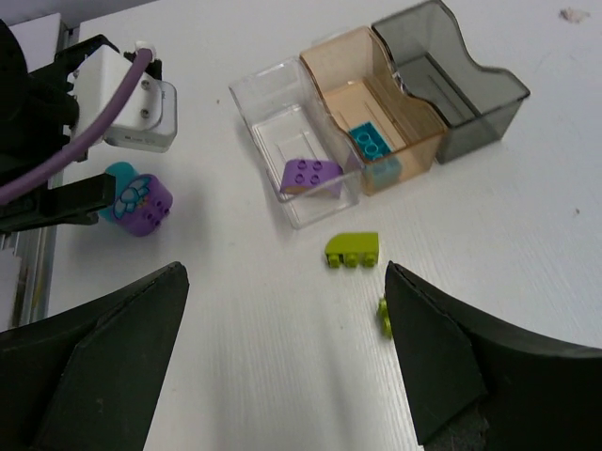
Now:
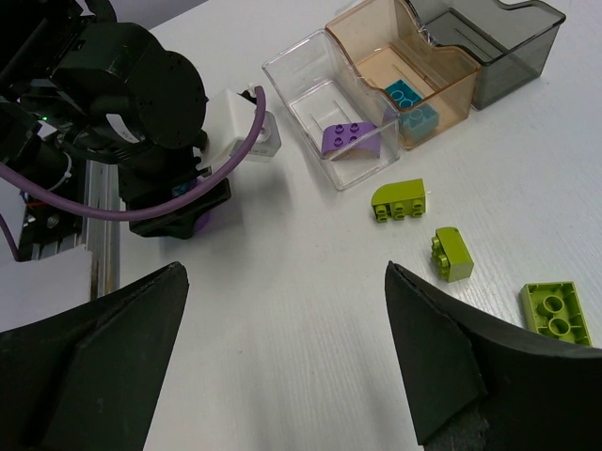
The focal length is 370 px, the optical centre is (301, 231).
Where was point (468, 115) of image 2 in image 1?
[430, 167]
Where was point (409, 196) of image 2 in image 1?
[363, 249]
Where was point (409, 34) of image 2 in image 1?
[383, 73]
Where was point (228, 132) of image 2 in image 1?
moved
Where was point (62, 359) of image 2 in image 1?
on the gripper
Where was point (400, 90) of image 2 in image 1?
[367, 133]
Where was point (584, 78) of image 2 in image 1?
[539, 149]
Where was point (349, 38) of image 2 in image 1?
[323, 68]
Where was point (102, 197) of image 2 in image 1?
hidden
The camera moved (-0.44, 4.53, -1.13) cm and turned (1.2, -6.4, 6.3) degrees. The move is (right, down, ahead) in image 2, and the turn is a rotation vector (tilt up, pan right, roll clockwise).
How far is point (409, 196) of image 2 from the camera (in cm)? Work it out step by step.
In image 1: (363, 249)
Lens distortion: small
Without the rotation = (363, 249) rotated by (-1.2, 6.4, -6.3) degrees = (409, 248)
Shift in y = 248 - 196 = 52 px
Pixels from centre = 248 - 231 = 17 px
Depth = (focal length · move down - pixels from centre · move ahead) / shift = (370 · 4.53 - 17 · (-1.13)) / 52 = (1676.1 - (-19.21)) / 52 = 1695.31 / 52 = 32.6 cm
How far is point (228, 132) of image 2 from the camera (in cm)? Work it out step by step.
In image 1: it moved, so can't triangulate
Depth ≈ 28.6 cm
